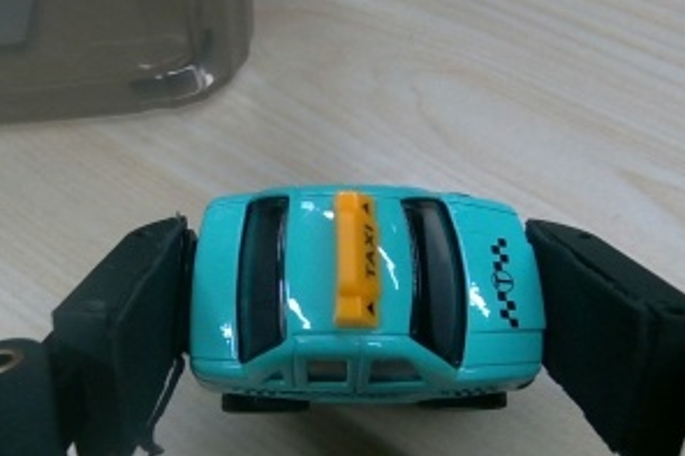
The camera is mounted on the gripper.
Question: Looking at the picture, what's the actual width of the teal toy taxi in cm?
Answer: 3 cm or so.

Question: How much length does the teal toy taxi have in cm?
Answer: Looks like 6 cm.

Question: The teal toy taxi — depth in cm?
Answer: 7 cm from the camera.

